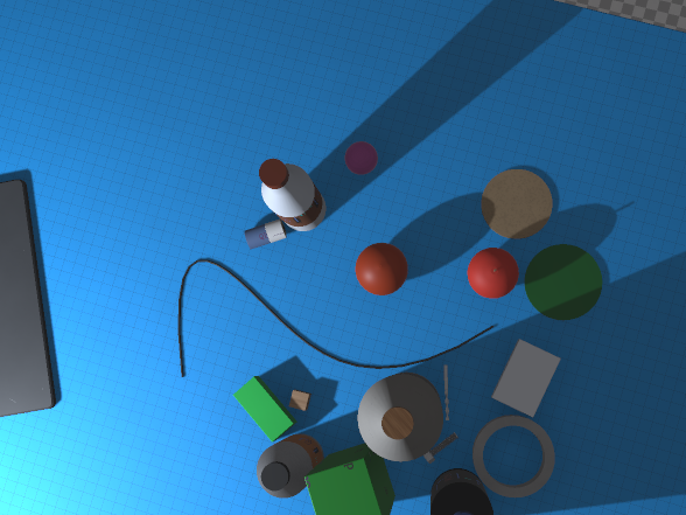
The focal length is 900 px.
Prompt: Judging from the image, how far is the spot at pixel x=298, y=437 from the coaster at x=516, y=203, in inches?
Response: 16.0in.

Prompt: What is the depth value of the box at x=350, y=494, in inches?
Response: 36.0in.

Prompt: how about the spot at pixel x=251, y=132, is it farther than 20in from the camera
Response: Yes.

